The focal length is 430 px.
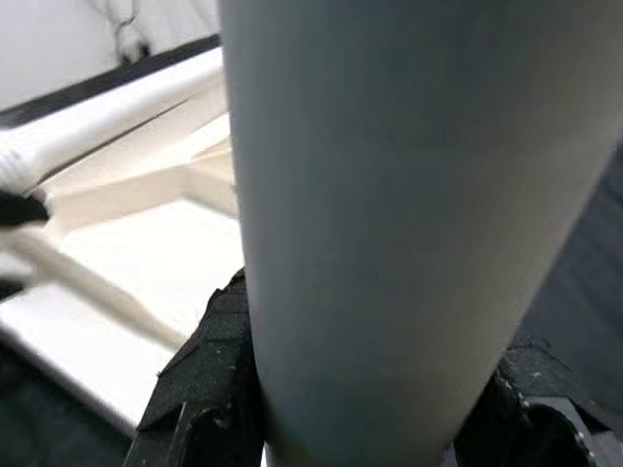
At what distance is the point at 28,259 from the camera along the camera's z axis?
0.994 ft

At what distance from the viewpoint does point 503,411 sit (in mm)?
62

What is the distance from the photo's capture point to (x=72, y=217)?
1.063ft

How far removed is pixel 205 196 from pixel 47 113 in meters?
0.23

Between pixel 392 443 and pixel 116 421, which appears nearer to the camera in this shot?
pixel 392 443

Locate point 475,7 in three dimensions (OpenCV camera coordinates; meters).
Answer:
(0.013, -0.018, 0.035)

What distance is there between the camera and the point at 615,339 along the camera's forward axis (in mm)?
282

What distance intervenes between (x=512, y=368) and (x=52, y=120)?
40.0 centimetres

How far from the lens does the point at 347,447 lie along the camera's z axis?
0.06m

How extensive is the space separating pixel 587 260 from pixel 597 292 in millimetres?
33

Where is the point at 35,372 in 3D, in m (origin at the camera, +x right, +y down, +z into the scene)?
(-0.154, 0.078, 0.240)

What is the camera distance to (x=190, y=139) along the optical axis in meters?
0.41

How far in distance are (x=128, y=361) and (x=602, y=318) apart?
306 mm

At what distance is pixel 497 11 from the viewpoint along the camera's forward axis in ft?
0.11

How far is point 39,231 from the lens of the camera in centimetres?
31.4

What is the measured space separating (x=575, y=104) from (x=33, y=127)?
406 millimetres

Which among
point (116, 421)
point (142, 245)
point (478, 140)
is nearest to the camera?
point (478, 140)

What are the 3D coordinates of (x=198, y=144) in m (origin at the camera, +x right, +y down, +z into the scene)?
(-0.107, -0.084, 0.409)

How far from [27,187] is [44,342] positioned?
14.1 centimetres

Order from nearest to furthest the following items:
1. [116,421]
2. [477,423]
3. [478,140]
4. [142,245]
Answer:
[478,140], [477,423], [116,421], [142,245]

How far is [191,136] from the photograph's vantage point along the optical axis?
41.9cm

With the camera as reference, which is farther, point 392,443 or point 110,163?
point 110,163
